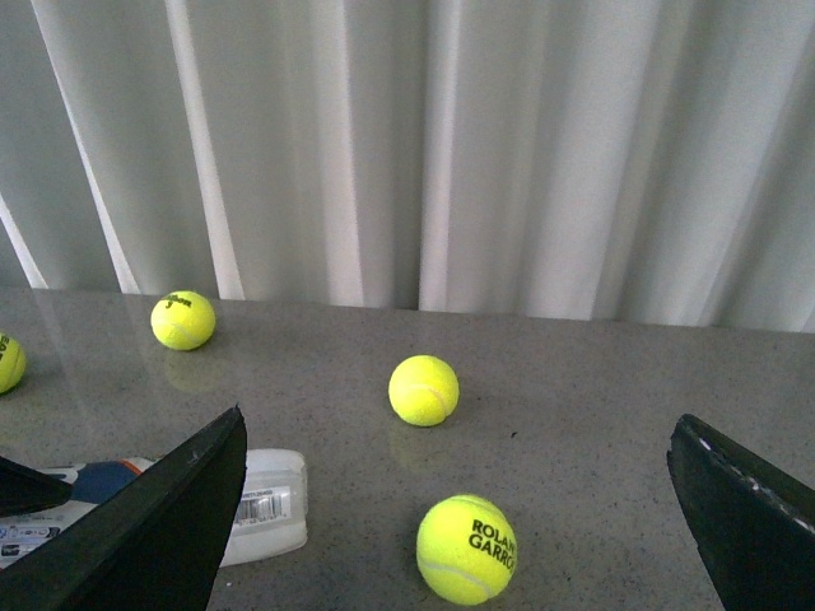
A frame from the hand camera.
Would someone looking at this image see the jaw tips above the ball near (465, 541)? yes
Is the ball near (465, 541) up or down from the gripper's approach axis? down
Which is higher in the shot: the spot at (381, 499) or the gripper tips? the gripper tips
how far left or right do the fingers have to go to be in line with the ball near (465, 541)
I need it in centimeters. right: 2.8
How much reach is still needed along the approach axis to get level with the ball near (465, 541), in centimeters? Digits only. 12.7
